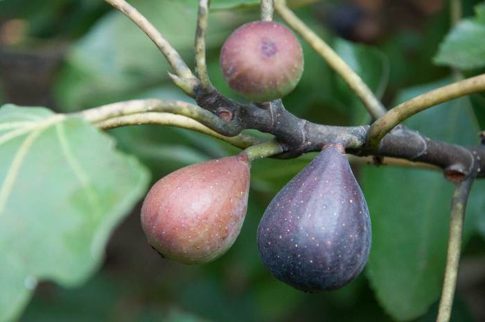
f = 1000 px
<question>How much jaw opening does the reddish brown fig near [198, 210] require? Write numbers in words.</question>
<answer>four centimetres</answer>
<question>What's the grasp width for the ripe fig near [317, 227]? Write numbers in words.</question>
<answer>four centimetres</answer>
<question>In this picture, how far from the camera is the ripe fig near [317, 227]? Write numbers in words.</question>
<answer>thirty-seven centimetres</answer>
